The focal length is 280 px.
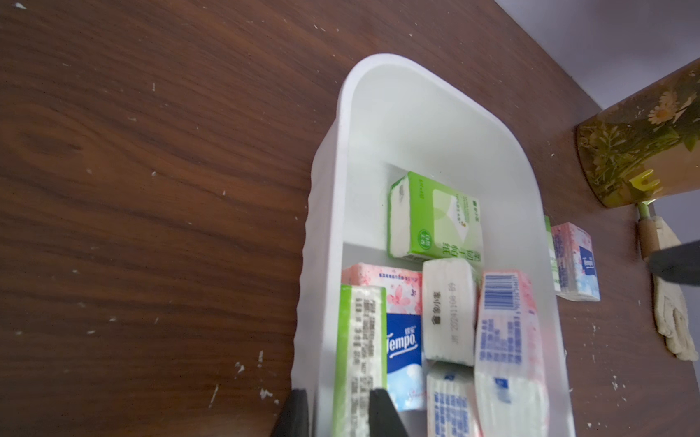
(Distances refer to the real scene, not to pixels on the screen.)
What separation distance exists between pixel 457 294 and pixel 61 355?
7.05 inches

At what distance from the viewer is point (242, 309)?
14.3cm

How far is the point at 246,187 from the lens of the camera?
161 millimetres

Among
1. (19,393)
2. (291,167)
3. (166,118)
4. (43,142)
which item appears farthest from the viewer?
(291,167)

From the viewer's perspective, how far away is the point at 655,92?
375 mm

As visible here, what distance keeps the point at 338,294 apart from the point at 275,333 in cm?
7.2

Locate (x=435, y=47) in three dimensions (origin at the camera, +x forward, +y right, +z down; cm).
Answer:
(30.6, 8.9, -16.7)

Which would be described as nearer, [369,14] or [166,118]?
[166,118]

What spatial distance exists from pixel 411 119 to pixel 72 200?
181 mm

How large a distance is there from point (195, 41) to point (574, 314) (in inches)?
16.97

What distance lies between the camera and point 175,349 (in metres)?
0.12

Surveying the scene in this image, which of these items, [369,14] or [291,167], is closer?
[291,167]

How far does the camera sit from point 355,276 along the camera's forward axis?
0.482 feet

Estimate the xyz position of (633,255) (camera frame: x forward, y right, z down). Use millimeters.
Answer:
(465, 471, 58)

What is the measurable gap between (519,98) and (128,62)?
1.369 feet

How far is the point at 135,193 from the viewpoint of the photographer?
133 mm

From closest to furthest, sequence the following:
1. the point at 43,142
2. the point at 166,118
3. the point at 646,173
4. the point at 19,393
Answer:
the point at 19,393 < the point at 43,142 < the point at 166,118 < the point at 646,173

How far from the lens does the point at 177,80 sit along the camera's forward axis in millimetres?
158

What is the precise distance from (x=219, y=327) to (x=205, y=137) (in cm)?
9.7

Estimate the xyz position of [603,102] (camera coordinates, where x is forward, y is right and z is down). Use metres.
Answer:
(0.553, 0.483, -0.206)

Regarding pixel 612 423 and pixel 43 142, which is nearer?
pixel 43 142

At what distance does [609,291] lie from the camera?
1.261 feet

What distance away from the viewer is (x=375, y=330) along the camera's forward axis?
11.0cm
